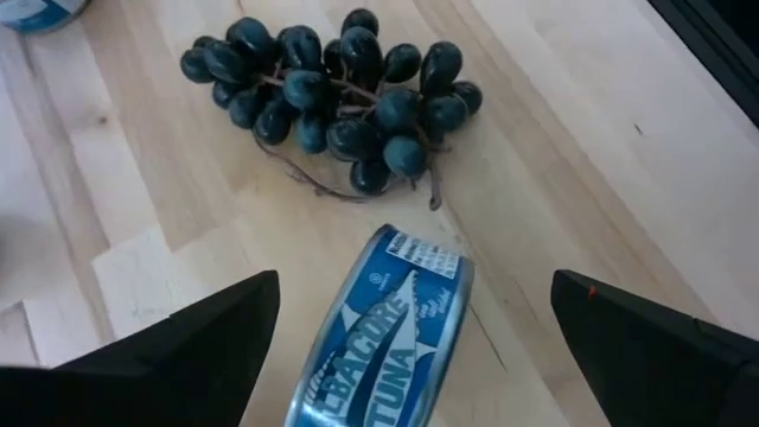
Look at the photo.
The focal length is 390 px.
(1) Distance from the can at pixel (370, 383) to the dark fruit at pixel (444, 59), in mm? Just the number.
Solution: 132
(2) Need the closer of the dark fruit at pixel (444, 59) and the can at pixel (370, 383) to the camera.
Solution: can
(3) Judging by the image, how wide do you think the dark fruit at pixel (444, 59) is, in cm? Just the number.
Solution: 1.7
